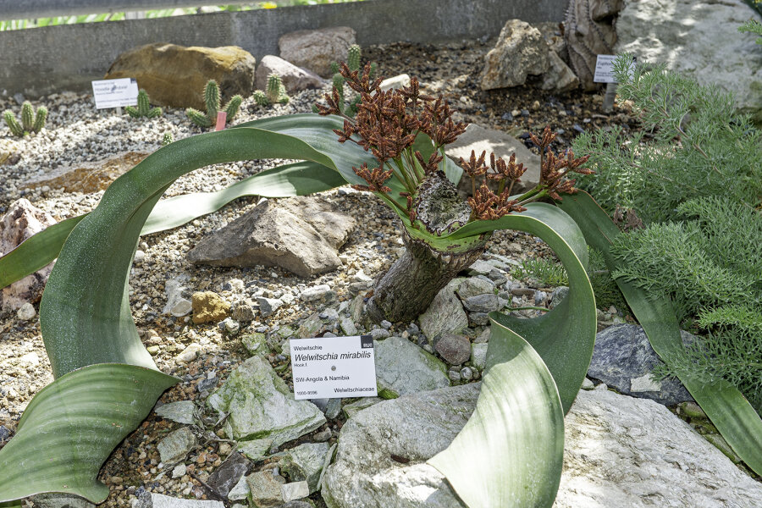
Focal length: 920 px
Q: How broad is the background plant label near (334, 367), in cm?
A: About 9.7 centimeters, judging by the image.
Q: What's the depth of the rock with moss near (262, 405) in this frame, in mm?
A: It's roughly 1065 millimeters from the lens.
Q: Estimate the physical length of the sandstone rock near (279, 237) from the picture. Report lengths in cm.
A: I'd put the sandstone rock near (279, 237) at 23.0 centimeters.
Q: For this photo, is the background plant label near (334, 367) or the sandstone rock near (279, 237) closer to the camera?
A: The background plant label is closer to the camera.
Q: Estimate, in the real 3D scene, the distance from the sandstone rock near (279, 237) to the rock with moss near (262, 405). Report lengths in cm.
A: I get 26.1 centimeters.
